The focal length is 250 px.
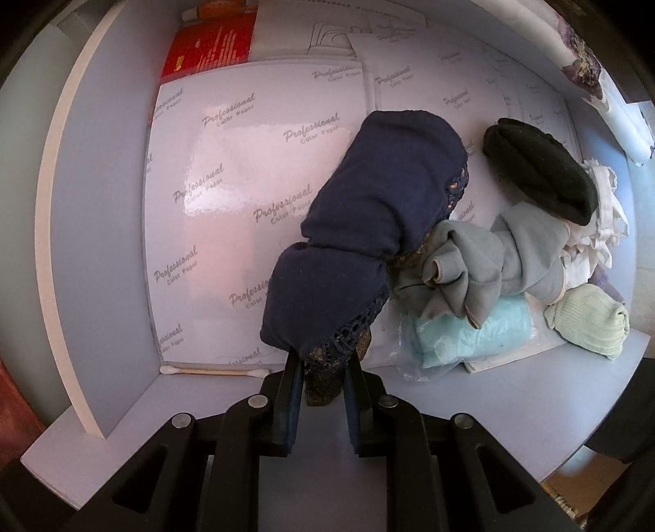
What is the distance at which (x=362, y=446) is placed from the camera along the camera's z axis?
62 millimetres

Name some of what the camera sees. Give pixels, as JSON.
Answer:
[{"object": "navy lace garment", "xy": [369, 229]}, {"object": "grey cloth", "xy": [486, 262]}]

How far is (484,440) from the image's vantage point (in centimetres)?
5.1

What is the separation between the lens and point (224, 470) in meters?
0.046

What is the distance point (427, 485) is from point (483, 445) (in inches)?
0.96

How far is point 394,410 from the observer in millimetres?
71

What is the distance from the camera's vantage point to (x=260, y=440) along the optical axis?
0.065m

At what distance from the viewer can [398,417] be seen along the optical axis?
6.7 cm

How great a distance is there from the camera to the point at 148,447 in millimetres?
47

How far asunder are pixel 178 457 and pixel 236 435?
19mm

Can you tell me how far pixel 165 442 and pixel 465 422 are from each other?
90 mm

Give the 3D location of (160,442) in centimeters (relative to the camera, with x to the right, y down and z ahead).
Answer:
(-4.8, 4.7, 5.1)

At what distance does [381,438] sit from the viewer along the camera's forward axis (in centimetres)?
6.3

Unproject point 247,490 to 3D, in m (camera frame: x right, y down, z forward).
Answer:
(-0.018, 0.047, 0.040)
